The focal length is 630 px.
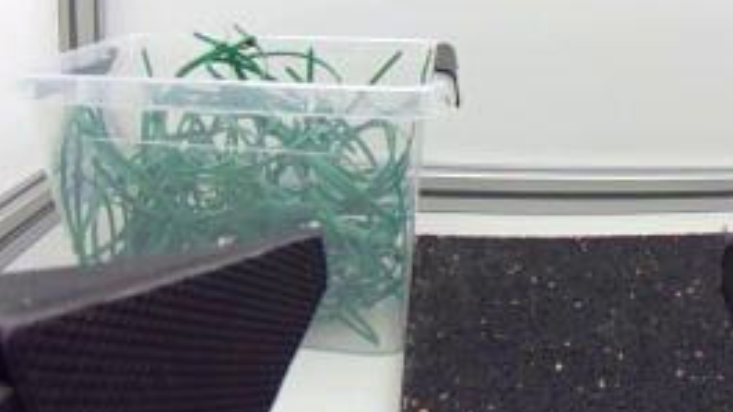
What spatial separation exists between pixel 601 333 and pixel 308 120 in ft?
0.75

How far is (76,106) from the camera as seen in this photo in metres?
0.35

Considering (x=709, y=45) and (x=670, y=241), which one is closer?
(x=670, y=241)

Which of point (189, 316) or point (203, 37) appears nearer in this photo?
point (189, 316)

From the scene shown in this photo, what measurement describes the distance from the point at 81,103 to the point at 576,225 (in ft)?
1.43

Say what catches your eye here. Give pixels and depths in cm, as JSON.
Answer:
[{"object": "bin", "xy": [230, 175], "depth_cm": 35.1}]

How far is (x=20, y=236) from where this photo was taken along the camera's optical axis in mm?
510

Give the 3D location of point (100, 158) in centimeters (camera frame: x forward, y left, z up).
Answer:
(36.3, 16.5, 2.2)

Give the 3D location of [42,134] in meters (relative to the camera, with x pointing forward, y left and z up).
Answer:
(0.367, 0.212, 0.035)

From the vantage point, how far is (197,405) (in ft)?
0.26

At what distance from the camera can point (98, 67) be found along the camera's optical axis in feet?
1.50

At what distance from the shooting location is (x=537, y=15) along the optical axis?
22.38 inches

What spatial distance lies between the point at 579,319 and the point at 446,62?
191 millimetres

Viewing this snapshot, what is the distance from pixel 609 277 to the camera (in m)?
0.45

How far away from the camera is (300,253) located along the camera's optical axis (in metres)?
0.10

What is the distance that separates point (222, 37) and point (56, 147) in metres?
0.29

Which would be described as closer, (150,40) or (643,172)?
(150,40)

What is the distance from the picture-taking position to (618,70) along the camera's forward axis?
22.81 inches
